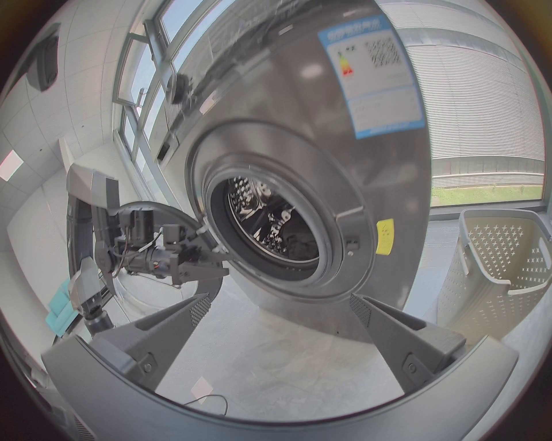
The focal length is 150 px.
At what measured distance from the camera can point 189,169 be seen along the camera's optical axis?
1.009 ft

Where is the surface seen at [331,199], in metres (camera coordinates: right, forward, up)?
(0.069, 0.181, 0.026)

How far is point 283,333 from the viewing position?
528mm

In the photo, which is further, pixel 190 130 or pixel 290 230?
pixel 290 230

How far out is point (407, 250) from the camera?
0.493 ft

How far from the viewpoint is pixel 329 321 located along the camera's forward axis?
37.7 cm

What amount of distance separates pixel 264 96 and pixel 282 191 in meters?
0.126

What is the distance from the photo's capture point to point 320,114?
0.413 feet

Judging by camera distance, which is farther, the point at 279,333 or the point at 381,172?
the point at 279,333

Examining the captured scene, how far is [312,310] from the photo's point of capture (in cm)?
38.9

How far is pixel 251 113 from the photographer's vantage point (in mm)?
159

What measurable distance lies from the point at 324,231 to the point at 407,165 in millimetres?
138

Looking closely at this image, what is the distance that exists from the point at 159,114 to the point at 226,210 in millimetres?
307

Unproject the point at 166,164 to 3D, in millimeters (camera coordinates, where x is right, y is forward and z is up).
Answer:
(-316, 353, 158)

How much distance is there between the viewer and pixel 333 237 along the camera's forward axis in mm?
215

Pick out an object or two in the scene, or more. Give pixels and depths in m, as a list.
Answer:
- floor (276,356): 0.447 m

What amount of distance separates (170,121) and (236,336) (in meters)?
0.830

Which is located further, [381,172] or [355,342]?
[355,342]
